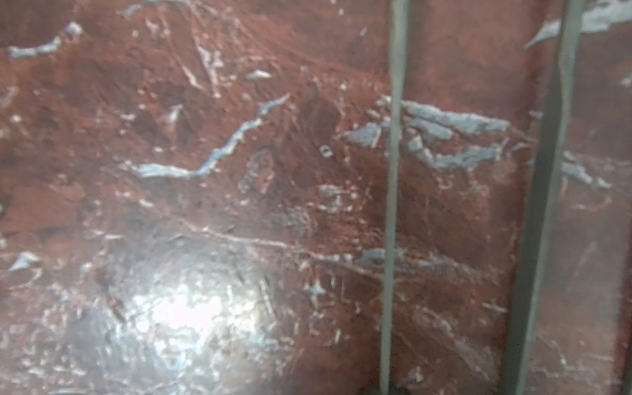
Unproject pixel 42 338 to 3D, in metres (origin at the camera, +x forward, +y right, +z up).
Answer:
(0.107, -0.063, -0.031)

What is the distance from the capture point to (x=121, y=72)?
0.300 ft

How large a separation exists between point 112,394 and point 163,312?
2.5 centimetres

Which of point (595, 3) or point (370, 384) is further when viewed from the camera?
point (370, 384)

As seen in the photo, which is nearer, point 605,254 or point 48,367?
point 605,254

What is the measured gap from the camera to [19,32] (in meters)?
0.093

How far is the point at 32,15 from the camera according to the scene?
91mm

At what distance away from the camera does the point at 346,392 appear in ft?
0.329

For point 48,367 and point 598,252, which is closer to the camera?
point 598,252

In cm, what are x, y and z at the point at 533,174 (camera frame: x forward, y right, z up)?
(8.3, 5.0, 0.5)

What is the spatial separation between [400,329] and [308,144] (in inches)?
1.83

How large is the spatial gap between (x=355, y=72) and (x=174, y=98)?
0.039 metres

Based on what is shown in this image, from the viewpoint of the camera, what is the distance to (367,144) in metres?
0.087

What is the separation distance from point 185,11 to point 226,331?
6.8 centimetres

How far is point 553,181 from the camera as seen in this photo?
3.19 inches

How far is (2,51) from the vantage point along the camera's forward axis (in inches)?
3.70

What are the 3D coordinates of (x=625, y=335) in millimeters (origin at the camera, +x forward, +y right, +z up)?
(88, 77, -32)

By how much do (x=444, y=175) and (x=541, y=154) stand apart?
0.022 m

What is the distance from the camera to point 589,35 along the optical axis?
76 millimetres

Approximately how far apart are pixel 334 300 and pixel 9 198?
0.248 feet

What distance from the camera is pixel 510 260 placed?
0.088 m
